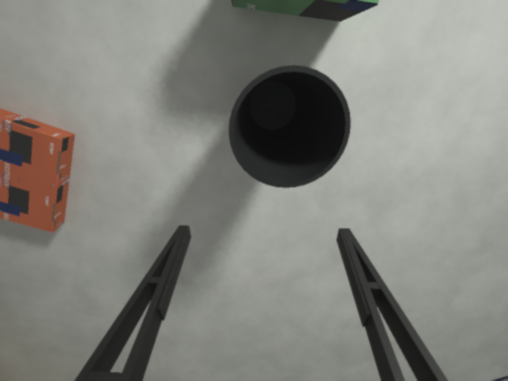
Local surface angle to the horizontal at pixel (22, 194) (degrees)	0
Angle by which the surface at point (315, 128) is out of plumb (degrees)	6
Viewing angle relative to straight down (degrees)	25
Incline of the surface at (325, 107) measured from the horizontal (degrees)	84
